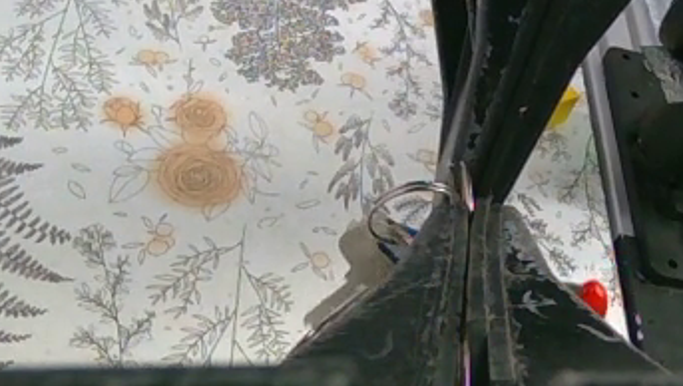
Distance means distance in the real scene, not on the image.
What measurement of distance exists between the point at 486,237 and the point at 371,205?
347 millimetres

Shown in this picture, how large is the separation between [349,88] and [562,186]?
0.466ft

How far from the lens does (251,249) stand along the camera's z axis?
1.432 ft

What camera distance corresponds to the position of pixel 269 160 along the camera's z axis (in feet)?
1.554

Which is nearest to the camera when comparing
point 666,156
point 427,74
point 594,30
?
point 594,30

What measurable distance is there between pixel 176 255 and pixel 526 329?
351 millimetres

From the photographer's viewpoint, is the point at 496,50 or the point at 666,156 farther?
the point at 666,156

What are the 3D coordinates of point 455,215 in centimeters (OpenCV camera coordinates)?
(1.8, 0.3, 13.2)

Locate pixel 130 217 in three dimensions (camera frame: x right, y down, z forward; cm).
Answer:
(-9.7, 1.1, 43.4)

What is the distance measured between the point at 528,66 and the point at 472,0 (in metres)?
0.020

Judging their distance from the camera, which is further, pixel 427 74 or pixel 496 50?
pixel 427 74

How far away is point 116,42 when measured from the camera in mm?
505

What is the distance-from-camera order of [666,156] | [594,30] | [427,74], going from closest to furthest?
[594,30], [666,156], [427,74]

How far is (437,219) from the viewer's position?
13.1cm

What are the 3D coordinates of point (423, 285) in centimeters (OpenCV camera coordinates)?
(1.0, 1.1, 10.2)

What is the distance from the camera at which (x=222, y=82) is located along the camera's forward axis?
503mm

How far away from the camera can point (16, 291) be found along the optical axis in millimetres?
400

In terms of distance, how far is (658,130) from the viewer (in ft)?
1.663

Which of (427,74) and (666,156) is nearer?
(666,156)

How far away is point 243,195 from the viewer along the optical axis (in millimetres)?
456

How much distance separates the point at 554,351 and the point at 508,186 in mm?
87

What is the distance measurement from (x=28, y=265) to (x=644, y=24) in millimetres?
461

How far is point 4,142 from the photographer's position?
0.447m
